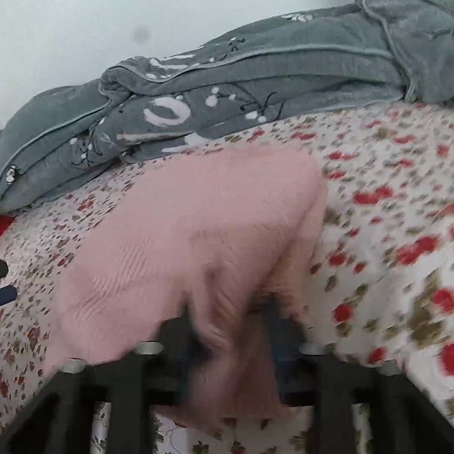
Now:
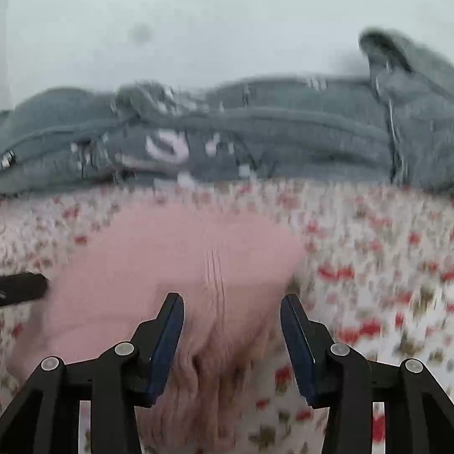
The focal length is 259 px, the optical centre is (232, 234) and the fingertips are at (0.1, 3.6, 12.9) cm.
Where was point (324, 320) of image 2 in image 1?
[372, 244]
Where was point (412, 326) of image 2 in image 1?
out of view
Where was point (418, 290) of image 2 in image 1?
out of view
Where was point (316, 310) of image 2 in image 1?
[361, 235]
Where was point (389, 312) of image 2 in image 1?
[441, 225]
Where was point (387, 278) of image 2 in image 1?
[427, 193]
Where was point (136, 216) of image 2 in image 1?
[149, 184]
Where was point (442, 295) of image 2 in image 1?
out of view
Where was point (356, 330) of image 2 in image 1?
[413, 248]
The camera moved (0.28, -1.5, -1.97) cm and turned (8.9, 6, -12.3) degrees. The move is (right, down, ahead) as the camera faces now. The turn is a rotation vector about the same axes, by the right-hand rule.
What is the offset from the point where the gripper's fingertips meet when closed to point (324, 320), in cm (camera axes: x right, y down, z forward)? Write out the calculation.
In image 1: (372, 244)
Lens distortion: too large to triangulate
Estimated depth ≈ 18.1 cm
Right of the camera ≈ 7.0 cm
Down from the camera ≈ 6.5 cm
Offset = (right, down, depth) − fingertips = (7.0, 6.5, 18.1) − (0.1, 3.6, 12.9) = (6.9, 2.9, 5.2) cm
Between the fingers? no
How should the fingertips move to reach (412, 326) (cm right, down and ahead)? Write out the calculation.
In image 1: out of view, so can't triangulate
Estimated depth ≈ 15.8 cm
Right of the camera ≈ 14.1 cm
Down from the camera ≈ 7.2 cm
Offset = (right, down, depth) − fingertips = (14.1, 7.2, 15.8) − (0.1, 3.6, 12.9) = (14.0, 3.6, 2.9) cm
Between the fingers? no
